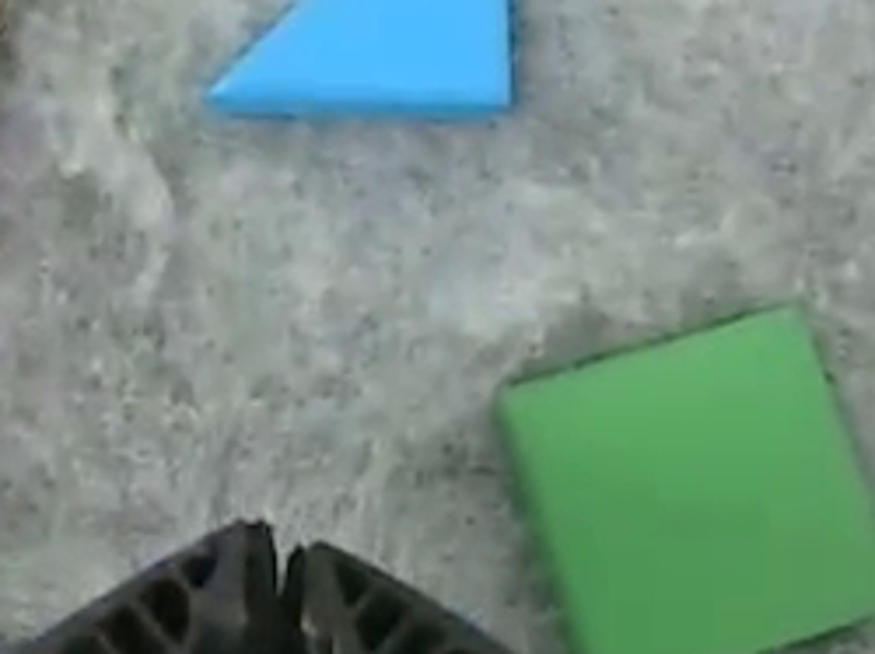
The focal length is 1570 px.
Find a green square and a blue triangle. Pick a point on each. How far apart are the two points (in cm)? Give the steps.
Green square: pixel (701, 505), depth ≈ 17.2 cm
Blue triangle: pixel (407, 29), depth ≈ 17.7 cm
Offset in the image plane ≈ 6.2 cm
Depth offset = 17.7 - 17.2 = 0.5 cm
Total distance = √(offset in the image plane² + depth offset²) = √(6.2² + 0.5²) = 6.2 cm
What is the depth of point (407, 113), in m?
0.18
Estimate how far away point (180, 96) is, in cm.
18.2
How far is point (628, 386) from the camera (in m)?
0.17
